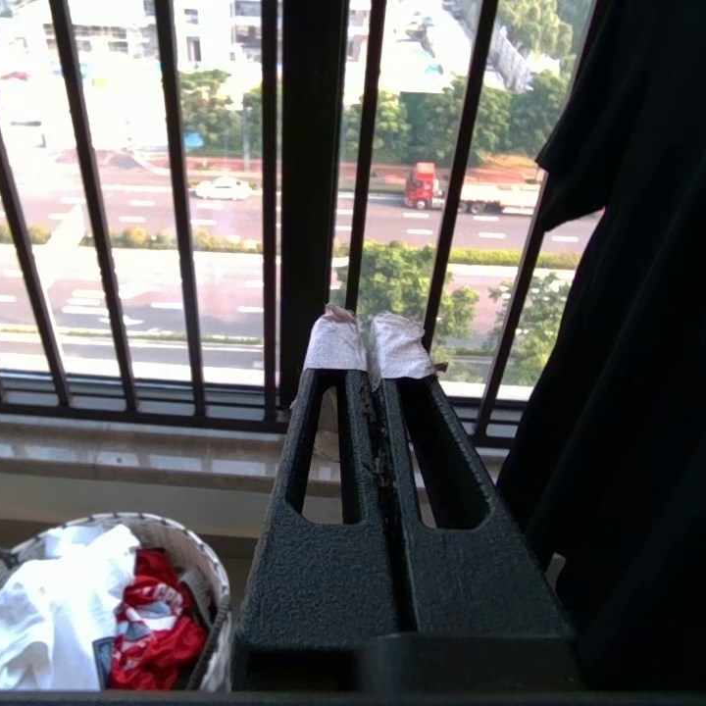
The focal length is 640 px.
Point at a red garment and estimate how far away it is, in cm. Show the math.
Pixel: (161, 638)
Opposite edges: (117, 616), (198, 626)
Apparent span = sqrt((198 - 117)**2 + (626 - 616)**2) = 82 px
True span ~ 7.6 cm
Distance from the camera = focal length * true span / apparent span = 640 * 7.6 / 82 = 59.3 cm
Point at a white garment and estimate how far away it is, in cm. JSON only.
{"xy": [56, 601], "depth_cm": 54.2}
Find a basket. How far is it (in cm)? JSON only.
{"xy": [161, 532], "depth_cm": 68.6}
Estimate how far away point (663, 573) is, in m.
0.416
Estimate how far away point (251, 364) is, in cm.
123.5
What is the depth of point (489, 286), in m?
1.115
